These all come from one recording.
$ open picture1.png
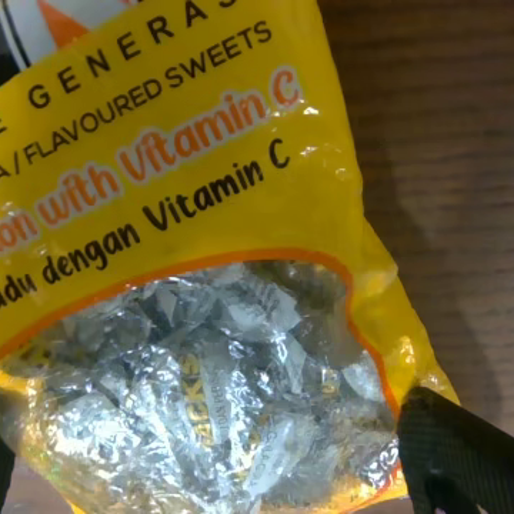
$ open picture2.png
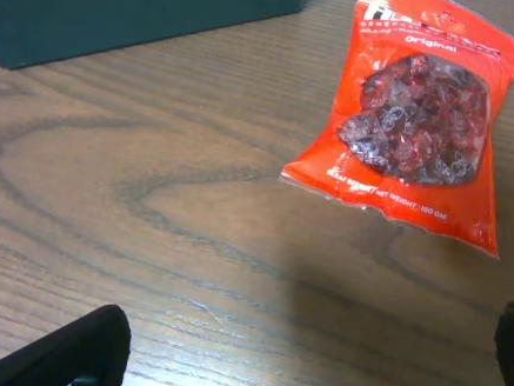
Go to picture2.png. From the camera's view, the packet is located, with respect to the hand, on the right.
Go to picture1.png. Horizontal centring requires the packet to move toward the right.
